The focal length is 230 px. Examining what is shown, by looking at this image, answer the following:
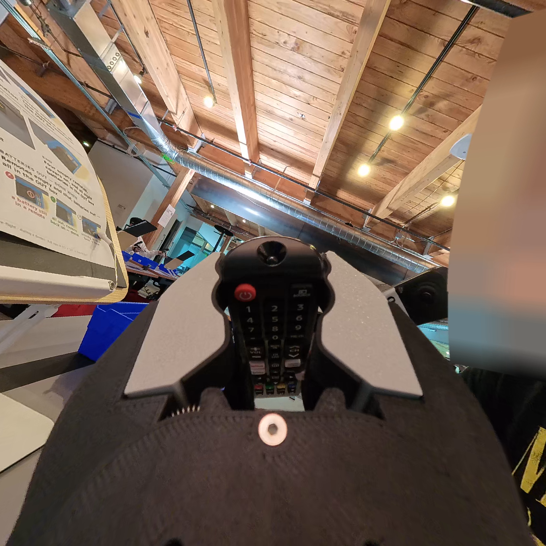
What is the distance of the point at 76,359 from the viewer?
1.369ft

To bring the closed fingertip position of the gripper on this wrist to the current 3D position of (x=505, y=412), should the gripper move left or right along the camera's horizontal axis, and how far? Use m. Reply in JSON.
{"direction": "right", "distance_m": 0.306}

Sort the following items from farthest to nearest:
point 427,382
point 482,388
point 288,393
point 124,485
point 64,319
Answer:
point 64,319
point 482,388
point 288,393
point 427,382
point 124,485

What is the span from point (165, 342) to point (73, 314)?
281.5 centimetres

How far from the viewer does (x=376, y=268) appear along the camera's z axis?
450.3 centimetres

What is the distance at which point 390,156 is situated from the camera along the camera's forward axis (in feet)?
9.946

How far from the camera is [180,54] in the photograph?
3.041 m

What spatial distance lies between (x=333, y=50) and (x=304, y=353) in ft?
10.105

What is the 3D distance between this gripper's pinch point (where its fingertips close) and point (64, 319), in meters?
0.648

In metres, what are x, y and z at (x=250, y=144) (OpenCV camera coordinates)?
(-0.357, -2.087, 3.707)

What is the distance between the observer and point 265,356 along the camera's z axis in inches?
5.08

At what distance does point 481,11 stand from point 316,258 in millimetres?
2744

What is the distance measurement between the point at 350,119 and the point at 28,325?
343.7 cm

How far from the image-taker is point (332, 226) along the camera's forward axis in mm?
4053

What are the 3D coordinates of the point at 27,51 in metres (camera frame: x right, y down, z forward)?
(-4.507, -4.068, 4.209)

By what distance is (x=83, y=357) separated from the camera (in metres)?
0.432

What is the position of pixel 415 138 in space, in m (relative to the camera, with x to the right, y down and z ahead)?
(1.644, -1.552, 2.641)

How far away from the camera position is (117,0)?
232.0 centimetres

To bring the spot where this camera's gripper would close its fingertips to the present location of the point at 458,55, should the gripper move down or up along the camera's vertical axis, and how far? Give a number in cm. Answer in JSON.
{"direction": "up", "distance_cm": 174.7}

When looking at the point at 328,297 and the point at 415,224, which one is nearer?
the point at 328,297

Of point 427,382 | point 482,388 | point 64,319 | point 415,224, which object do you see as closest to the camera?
point 427,382

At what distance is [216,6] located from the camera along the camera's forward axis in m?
1.973

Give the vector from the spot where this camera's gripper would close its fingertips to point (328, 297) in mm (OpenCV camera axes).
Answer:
(23, 21, -46)

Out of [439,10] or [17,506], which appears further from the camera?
[439,10]

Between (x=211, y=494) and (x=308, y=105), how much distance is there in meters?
3.609

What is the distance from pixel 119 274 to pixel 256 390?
11.47 inches

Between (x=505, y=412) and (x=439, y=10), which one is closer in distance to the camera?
(x=505, y=412)
